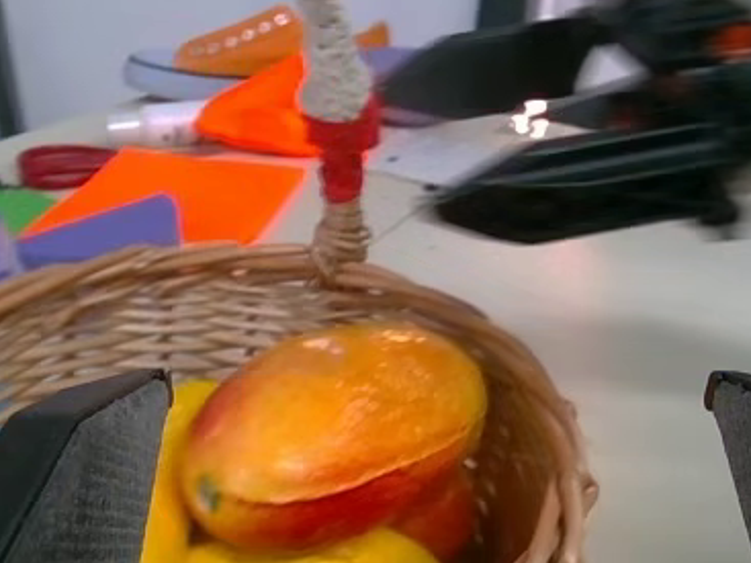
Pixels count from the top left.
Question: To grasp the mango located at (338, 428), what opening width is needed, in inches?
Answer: My estimate is 3.2 inches.

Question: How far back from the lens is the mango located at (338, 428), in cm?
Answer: It's 20.9 centimeters away.

